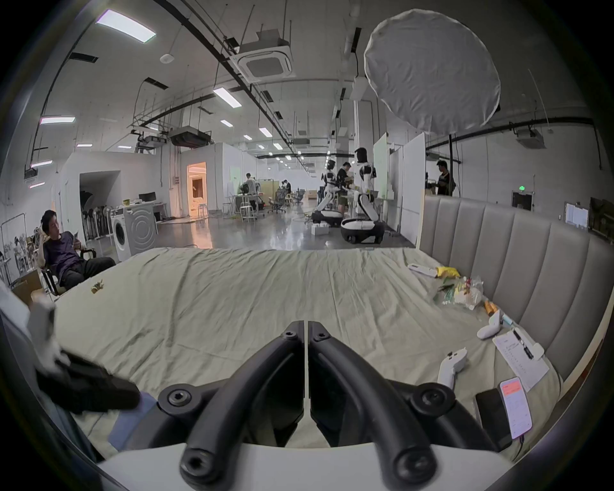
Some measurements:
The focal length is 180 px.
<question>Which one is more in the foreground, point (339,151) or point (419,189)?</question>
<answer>point (419,189)</answer>
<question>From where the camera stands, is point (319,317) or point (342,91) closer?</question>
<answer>point (319,317)</answer>
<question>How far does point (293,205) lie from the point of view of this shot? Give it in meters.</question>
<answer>6.74 m</answer>
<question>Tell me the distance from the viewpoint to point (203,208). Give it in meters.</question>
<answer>6.06 m</answer>
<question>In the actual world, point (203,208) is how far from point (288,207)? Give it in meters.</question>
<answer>3.31 m</answer>
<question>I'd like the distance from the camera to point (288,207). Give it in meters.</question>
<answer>6.72 m</answer>
